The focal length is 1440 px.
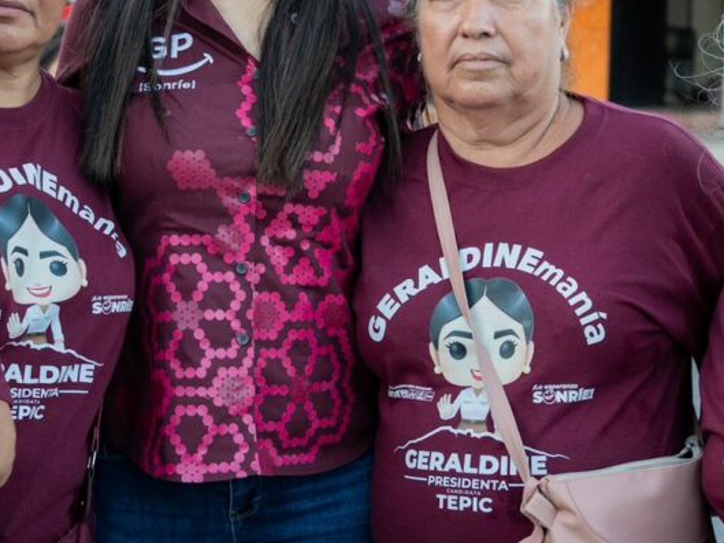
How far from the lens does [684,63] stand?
16.9 meters

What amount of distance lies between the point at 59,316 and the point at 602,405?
1.05 m

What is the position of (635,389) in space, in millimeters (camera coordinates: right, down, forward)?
(527, 227, 2811)

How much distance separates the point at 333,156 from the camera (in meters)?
2.87

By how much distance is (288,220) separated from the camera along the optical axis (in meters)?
2.86

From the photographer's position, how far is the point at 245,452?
283cm

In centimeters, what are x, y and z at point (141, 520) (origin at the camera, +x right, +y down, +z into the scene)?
(-45, 51, 293)

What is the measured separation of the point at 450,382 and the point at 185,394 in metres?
0.52

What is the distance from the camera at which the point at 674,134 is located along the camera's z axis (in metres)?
2.91

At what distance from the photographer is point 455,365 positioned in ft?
9.06

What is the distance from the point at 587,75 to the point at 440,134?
13965mm

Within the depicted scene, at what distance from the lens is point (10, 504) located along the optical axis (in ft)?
8.80

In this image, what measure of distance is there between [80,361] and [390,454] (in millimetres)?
634

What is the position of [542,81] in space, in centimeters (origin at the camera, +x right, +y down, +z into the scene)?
(35, -37, 283)

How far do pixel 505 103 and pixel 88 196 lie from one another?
2.74 feet

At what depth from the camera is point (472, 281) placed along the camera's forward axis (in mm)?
2770

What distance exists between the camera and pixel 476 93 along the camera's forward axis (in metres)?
2.80

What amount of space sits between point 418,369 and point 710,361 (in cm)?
55

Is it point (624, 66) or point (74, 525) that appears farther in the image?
point (624, 66)
